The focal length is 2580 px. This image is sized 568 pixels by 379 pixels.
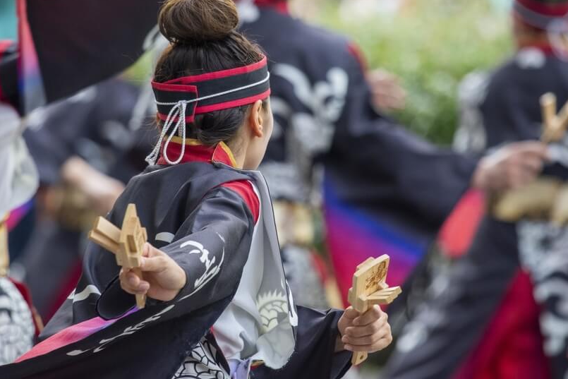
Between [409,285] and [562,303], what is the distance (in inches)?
30.0

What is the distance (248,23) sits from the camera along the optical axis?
840 cm

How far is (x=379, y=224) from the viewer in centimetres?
891

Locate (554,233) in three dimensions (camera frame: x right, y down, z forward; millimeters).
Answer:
(1018, 165, 9741)

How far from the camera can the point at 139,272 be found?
13.7 ft

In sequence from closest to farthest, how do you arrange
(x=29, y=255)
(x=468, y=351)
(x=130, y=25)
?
(x=130, y=25)
(x=468, y=351)
(x=29, y=255)

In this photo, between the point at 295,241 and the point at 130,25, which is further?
the point at 295,241

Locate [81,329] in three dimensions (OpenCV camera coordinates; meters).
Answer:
(-0.38, 0.26, 4.82)

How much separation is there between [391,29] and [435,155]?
510 centimetres

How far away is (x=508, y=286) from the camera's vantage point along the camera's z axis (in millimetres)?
9759

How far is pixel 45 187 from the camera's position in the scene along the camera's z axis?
1192 cm

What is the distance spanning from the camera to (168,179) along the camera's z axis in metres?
5.00

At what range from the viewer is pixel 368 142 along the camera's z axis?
859cm

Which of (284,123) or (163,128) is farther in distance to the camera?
(284,123)

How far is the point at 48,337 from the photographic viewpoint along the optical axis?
504 centimetres

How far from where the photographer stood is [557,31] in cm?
999

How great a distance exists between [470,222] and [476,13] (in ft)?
14.0

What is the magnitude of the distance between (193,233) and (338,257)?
4.44 metres

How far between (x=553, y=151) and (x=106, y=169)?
2.77 m

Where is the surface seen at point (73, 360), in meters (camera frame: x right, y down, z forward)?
(-0.40, 0.32, 4.85)

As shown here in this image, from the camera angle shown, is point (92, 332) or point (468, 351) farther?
point (468, 351)

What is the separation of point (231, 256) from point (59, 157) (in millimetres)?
6512

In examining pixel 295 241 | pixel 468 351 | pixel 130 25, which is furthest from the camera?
pixel 468 351
